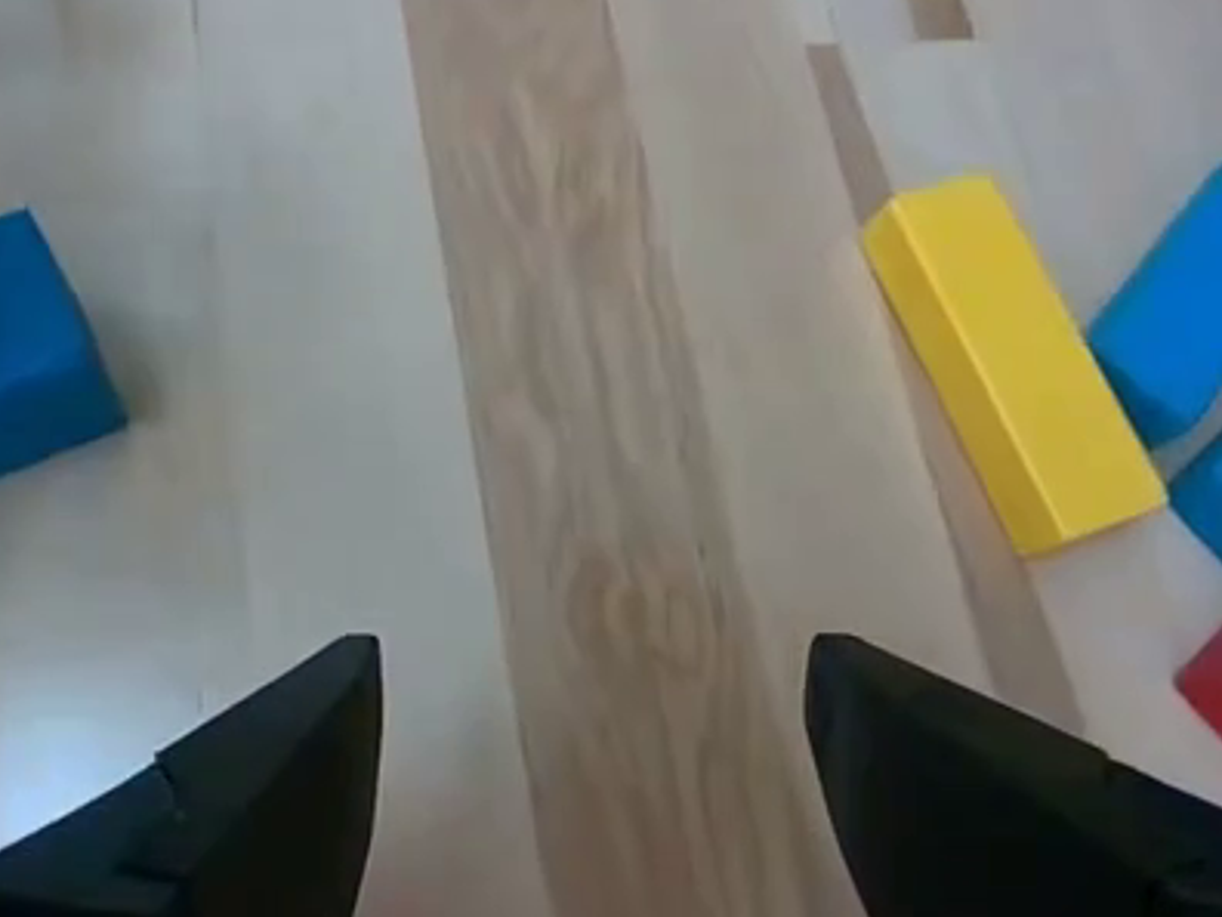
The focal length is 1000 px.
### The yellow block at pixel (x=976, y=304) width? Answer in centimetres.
2.8

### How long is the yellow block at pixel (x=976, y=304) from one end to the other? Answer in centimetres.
7.3

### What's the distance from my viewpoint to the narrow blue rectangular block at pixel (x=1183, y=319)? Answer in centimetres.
19.9

